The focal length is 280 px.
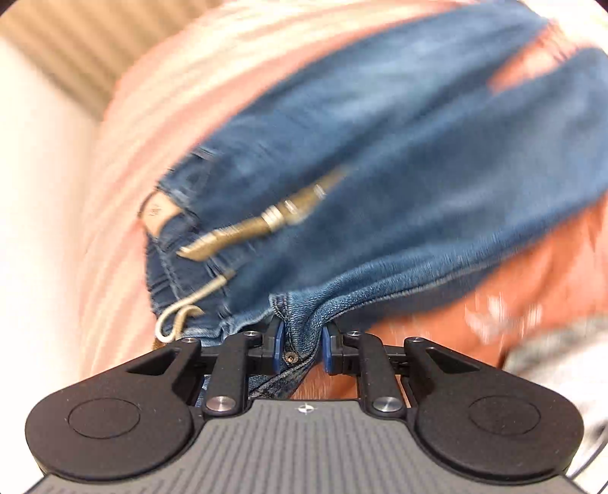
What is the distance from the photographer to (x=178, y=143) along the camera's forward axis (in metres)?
0.379

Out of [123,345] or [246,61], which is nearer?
[123,345]

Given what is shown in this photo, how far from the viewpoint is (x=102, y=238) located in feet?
1.159

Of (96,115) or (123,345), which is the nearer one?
(123,345)

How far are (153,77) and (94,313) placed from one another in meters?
0.666

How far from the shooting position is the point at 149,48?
1.161 metres

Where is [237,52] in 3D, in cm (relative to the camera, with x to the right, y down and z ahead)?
(-15.1, -41.7, 46.3)

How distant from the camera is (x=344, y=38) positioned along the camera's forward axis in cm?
36.8

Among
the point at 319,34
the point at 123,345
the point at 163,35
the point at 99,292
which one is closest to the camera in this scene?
the point at 123,345

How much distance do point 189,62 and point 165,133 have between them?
0.292m

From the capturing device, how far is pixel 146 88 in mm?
571

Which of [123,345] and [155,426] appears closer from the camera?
[155,426]

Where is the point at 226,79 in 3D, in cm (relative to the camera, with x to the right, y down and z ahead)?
(-14.8, -31.0, 41.8)

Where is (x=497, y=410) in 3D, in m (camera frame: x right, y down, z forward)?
(0.046, 0.038, 0.049)

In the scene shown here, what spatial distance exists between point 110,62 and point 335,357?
6.615 ft

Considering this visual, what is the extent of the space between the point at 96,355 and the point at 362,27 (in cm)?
65.0

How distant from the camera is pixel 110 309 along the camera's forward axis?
284 mm

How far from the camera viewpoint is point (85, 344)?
0.913 ft

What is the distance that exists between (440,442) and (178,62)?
0.848 metres

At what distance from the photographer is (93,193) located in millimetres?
436

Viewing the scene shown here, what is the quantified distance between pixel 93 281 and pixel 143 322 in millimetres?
156

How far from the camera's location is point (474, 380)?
0.207 ft

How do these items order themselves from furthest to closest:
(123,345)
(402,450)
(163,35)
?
(163,35), (123,345), (402,450)
